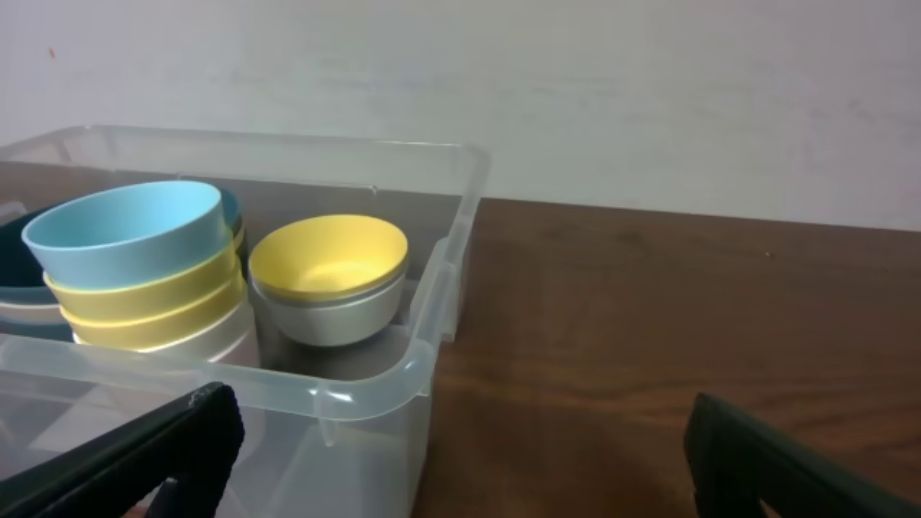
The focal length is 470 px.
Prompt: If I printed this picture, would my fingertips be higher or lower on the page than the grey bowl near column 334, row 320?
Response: lower

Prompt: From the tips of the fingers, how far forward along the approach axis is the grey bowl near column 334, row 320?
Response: 20.0 centimeters

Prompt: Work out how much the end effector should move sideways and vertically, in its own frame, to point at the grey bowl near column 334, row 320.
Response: 8.4 centimeters to the left, 10.0 centimeters down

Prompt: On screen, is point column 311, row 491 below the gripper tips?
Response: yes

